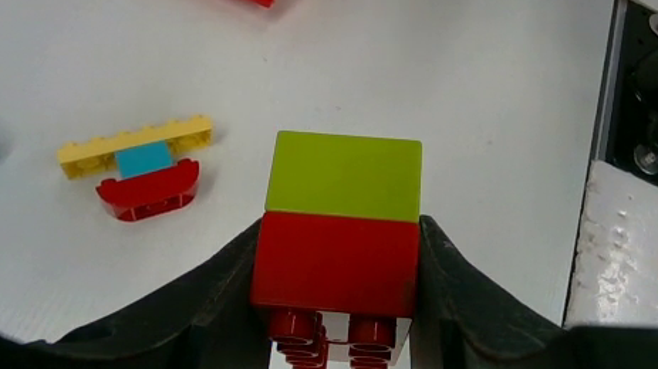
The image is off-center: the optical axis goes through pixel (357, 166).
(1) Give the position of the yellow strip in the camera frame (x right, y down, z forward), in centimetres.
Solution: [-16.7, -0.5, 34.1]
